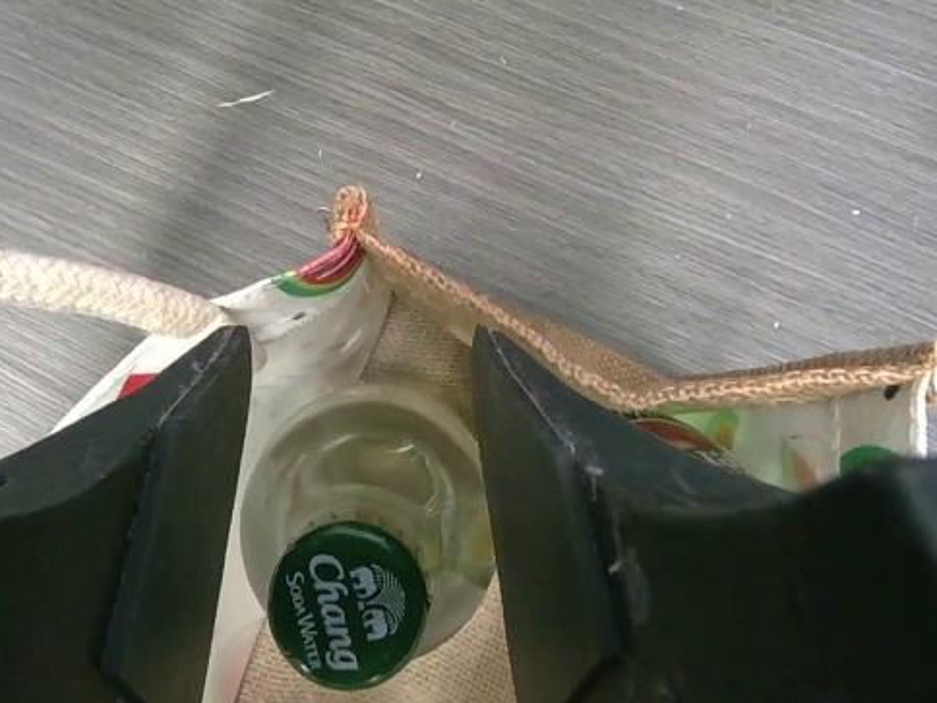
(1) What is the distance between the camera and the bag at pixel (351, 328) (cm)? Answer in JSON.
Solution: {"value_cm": 18.4}
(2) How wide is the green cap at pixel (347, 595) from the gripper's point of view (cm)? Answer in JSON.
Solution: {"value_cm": 2.7}
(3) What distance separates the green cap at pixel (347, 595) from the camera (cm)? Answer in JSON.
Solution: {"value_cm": 12.3}
